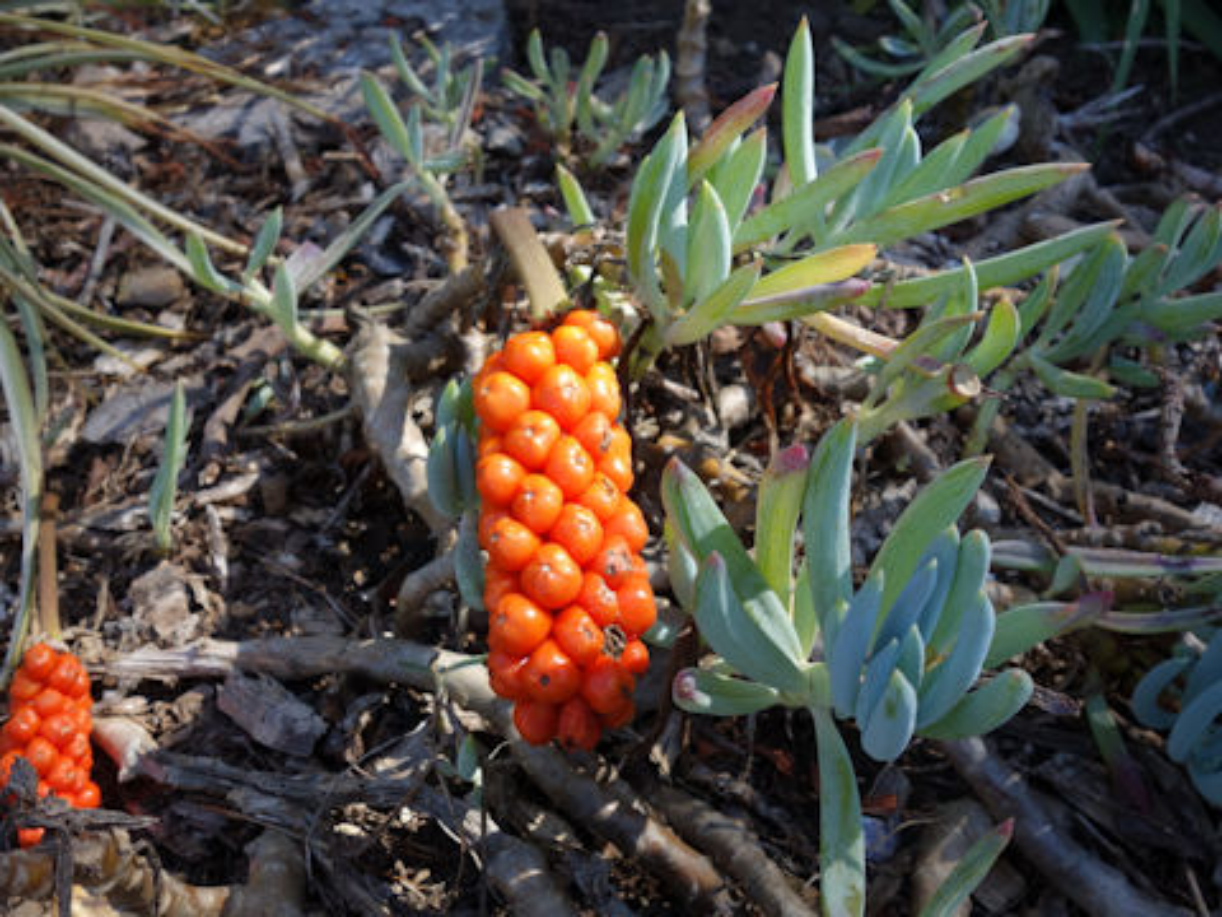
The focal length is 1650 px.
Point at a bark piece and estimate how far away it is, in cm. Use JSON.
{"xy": [271, 714], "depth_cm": 48.4}
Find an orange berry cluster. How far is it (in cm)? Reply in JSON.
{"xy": [561, 536], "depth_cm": 39.5}
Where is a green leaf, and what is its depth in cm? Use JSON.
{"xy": [989, 268], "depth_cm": 46.9}
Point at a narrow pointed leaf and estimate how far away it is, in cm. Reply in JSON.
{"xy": [925, 523], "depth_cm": 39.8}
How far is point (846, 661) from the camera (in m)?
0.380
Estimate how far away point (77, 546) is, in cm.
54.3
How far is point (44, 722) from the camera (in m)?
0.455
